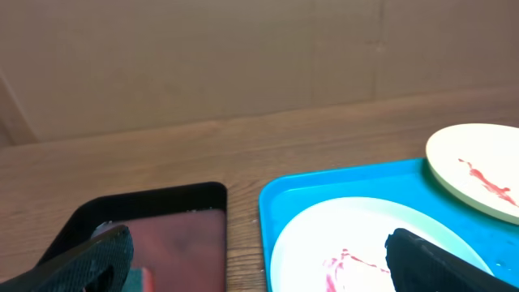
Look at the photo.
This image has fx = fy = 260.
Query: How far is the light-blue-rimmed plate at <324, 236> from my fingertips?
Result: It's 8.7in.
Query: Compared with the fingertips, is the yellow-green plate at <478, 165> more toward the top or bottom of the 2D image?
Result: The yellow-green plate at <478, 165> is nearer the top of the 2D image than the fingertips.
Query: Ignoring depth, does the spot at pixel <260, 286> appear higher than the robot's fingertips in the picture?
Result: No.
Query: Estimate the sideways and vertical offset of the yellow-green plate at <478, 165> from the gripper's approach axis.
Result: Go 11.7in right and 4.2in down.
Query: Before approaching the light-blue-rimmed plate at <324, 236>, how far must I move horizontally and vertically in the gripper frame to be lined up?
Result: The gripper should go 2.8in right and 5.7in down.
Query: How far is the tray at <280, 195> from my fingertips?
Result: It's 10.7in.
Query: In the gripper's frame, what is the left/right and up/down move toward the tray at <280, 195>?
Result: It's 1.1in right and 5.8in down in the gripper's frame.
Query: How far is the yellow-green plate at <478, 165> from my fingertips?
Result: It's 15.5in.
